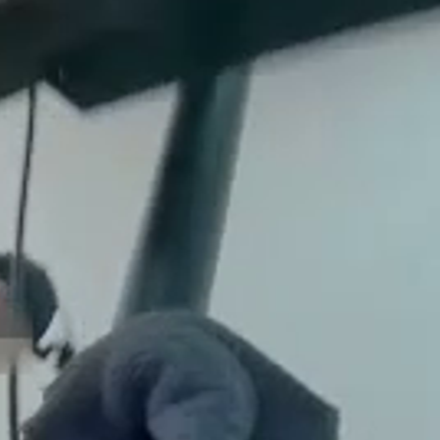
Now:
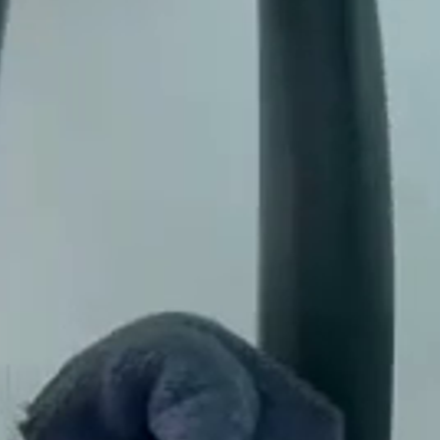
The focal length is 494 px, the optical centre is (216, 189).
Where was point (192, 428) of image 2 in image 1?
on the gripper
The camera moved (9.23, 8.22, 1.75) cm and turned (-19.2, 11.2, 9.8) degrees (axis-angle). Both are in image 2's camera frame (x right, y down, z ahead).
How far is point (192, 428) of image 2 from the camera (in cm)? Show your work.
Match in image 1: it moves with the camera, so can't triangulate
Depth by eye ~ 9.4 cm
